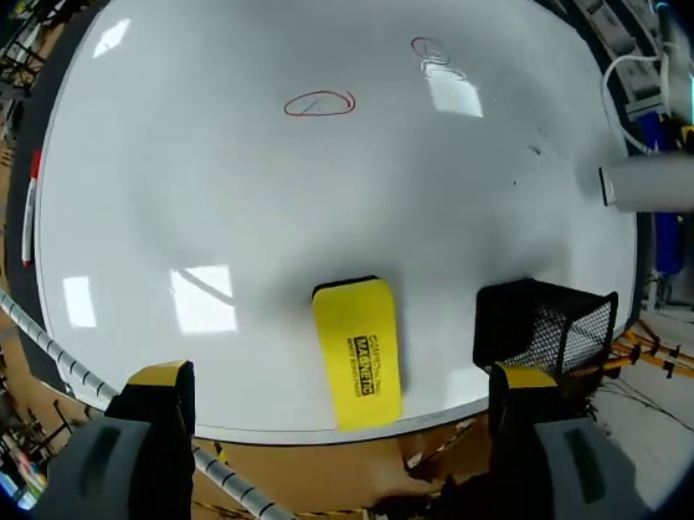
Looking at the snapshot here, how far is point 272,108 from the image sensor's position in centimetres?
16.4

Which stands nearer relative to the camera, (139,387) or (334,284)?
(139,387)

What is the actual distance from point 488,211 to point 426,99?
0.105 metres

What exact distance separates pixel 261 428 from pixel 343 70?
0.305 meters

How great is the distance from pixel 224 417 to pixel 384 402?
0.137 metres

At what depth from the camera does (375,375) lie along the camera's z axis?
161 mm

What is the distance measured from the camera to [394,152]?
6.99 inches

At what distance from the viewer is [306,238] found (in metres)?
0.175

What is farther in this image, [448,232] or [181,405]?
[448,232]

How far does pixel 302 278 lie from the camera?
6.96 inches

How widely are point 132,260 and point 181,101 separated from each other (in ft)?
0.445

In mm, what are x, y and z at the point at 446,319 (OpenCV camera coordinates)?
(78, 47, 193)

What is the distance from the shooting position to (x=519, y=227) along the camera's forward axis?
0.196 meters

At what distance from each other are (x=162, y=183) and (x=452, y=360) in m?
0.274

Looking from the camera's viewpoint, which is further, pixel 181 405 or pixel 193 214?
pixel 193 214

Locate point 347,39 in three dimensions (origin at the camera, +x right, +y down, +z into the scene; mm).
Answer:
(1, -188, 165)

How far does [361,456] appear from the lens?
1.067 meters

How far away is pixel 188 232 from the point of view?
16.4 centimetres

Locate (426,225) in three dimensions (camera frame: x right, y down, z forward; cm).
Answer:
(5.8, -2.5, 18.5)

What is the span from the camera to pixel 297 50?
0.161m

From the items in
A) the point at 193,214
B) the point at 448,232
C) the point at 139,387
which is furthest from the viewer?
the point at 448,232

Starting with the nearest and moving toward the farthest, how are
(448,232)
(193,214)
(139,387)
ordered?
(139,387) < (193,214) < (448,232)

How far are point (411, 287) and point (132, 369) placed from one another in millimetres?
257
